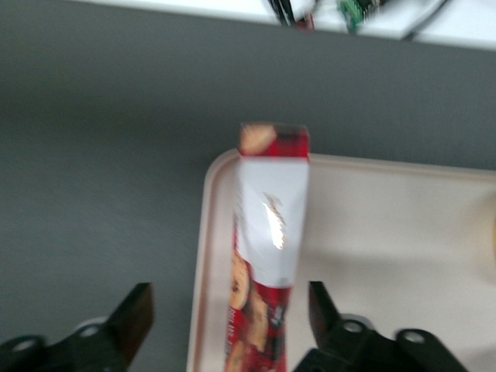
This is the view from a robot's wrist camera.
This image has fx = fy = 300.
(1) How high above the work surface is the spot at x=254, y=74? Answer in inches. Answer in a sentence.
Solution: It's 0.0 in up.
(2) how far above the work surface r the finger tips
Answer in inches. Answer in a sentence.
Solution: I'd estimate 4.0 in.
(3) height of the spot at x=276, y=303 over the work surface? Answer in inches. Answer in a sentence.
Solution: Its height is 3.6 in.
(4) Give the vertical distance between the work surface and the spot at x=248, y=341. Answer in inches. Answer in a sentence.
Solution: It's 3.1 in up.
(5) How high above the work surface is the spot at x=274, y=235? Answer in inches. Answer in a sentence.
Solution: It's 3.9 in up.
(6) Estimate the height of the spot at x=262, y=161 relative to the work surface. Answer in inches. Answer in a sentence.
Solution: It's 4.0 in up.
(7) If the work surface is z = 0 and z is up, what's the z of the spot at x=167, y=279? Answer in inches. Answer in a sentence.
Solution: Its height is 0.0 in.
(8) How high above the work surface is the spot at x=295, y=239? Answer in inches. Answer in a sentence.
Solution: It's 3.8 in up.
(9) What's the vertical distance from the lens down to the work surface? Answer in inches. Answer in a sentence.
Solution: It's 10.6 in up.
